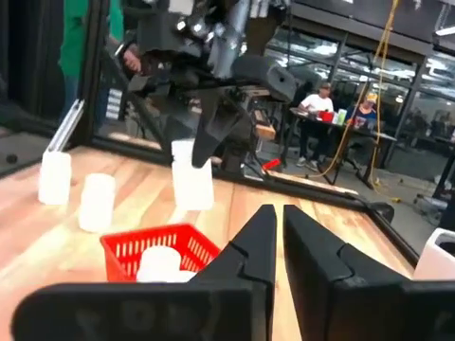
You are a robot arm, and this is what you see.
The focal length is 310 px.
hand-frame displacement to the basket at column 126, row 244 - 6 inches to the left / 6 inches down / 8 inches forward.
